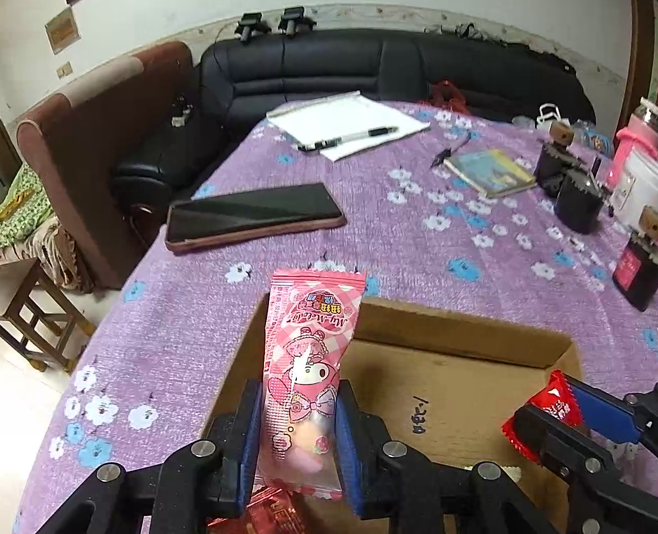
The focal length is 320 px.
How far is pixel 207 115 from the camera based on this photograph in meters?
1.249

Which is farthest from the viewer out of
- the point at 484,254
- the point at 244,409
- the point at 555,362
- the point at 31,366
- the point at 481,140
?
the point at 31,366

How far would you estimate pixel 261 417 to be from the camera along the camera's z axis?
0.326 feet

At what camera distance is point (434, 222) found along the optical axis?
0.285m

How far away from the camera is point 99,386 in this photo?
16.7 centimetres

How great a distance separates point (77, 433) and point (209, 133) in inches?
50.63

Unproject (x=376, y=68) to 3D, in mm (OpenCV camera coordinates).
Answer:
(212, -807, 1089)

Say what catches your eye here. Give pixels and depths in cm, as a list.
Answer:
- cardboard box (454,332): 17.4 cm
- phone (253,216): 27.5 cm
- pen (356,137): 40.4 cm
- booklet (490,172): 34.5 cm
- red candy (552,404): 10.9 cm
- purple flowered tablecloth (403,239): 26.9 cm

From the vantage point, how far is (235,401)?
0.489 feet

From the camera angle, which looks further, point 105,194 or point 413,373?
point 105,194

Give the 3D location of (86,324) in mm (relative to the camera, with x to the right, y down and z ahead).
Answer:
(-1013, 212, 1024)

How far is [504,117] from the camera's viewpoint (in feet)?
3.486

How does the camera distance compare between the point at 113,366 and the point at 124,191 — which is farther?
the point at 124,191

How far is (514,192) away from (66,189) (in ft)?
3.990

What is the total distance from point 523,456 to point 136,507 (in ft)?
0.645

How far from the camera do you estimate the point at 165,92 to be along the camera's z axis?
1146 mm

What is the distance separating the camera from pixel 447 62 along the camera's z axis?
1.029 m

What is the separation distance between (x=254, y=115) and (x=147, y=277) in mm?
1183
